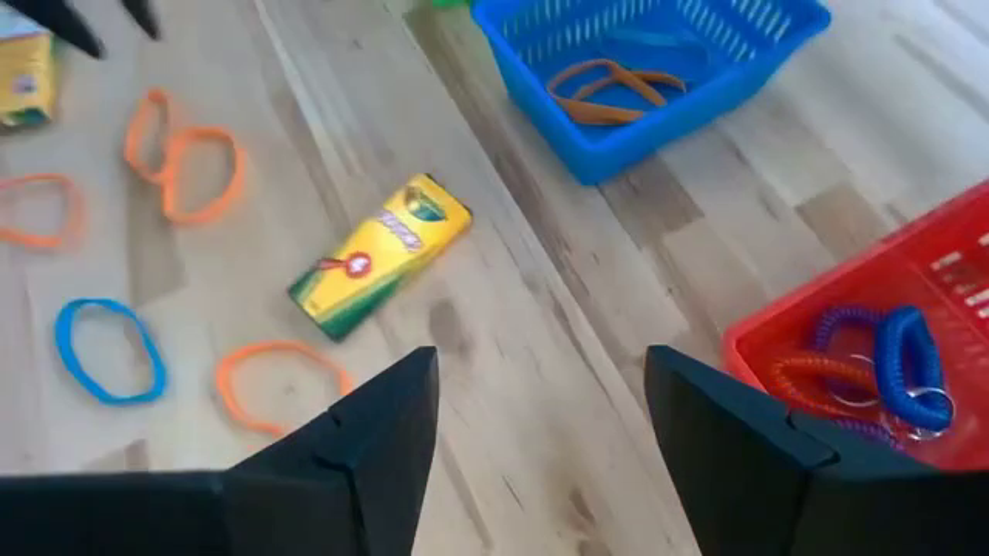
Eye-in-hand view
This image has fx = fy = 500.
The lateral offset of the blue basket at x=649, y=71 from the gripper fingertips is 0.077 meters to the right.
The gap from the gripper tips to the crayon packet is around 0.172 meters.
Depth-wise, along the approach, the blue basket at x=649, y=71 lies in front of the fingers by 0.231 meters.
Laterally, the red basket at x=864, y=363 lies away from the gripper tips by 0.159 meters to the right.
